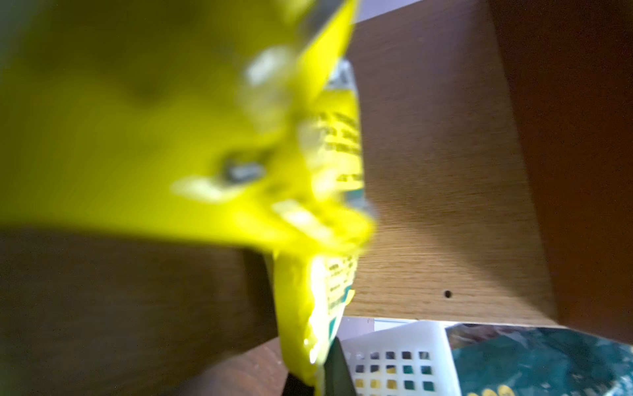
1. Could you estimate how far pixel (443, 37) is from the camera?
0.179 m
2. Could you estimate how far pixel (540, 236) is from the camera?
0.134 m
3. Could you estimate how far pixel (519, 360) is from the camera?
0.164 m
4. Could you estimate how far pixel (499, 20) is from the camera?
0.162 m
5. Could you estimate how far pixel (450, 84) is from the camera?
0.169 m
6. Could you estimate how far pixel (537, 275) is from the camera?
0.131 m
